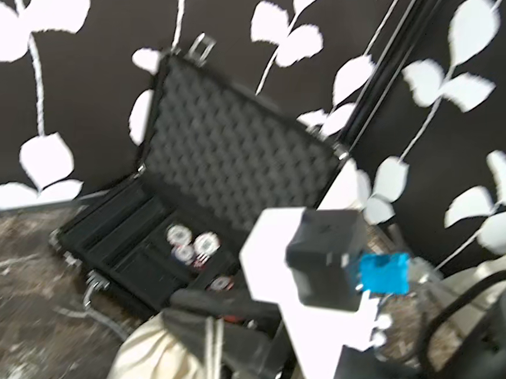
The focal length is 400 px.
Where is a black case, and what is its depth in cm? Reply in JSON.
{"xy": [231, 161], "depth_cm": 61.3}
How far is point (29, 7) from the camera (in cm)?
46.3
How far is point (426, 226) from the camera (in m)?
0.834
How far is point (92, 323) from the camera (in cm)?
53.7
